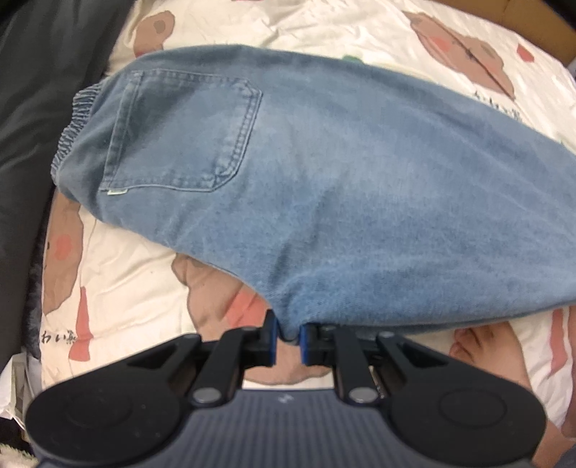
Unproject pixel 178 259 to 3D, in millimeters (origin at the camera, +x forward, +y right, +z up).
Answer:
(238, -107, -13)

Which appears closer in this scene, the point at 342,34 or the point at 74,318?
the point at 74,318

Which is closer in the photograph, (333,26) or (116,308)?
(116,308)

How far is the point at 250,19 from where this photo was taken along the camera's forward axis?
0.29 meters

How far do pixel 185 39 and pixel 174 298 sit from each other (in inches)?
15.26

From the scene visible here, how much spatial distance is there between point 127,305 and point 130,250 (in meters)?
0.06

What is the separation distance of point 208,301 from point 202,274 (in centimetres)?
2.6

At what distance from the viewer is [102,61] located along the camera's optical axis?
0.926ft

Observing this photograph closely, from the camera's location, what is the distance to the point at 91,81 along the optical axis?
0.919ft

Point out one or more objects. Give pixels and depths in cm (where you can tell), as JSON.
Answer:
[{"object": "jeans", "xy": [323, 202]}, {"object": "sheet", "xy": [118, 273], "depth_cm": 24.0}]

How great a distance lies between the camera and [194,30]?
29.9 centimetres

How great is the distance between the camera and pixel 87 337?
0.24 m

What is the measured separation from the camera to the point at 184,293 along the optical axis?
0.23m

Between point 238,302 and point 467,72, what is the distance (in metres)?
0.43

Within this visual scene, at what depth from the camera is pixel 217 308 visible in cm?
22.7

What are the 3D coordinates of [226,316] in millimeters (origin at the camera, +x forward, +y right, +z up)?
(226, -57, -63)

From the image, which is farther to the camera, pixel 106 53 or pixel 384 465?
pixel 106 53

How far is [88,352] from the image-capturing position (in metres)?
0.23
